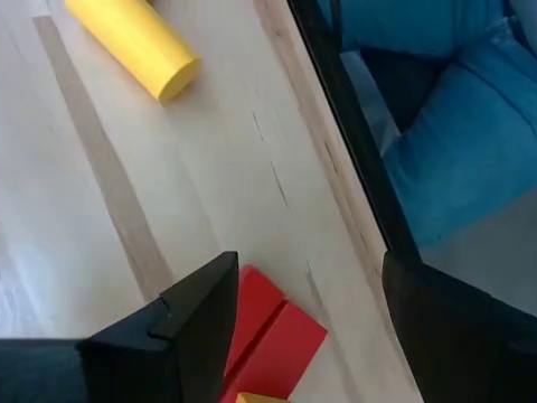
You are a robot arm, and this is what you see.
If the robot must leave behind whichever item appears nearer the top of the photo, which of the red block at 272,365 or the yellow block at 122,21 does it take? -> the red block
In a mirror-image copy of the picture, is the yellow block at 122,21 farther left than the red block at 272,365? -> no
Cropping in from just one edge, from which edge, top or bottom, would the yellow block at 122,21 survive longer than the red block at 272,365? -> bottom
Poking the red block at 272,365 so it drifts toward the yellow block at 122,21: right or left side, as the camera sees it? -> right
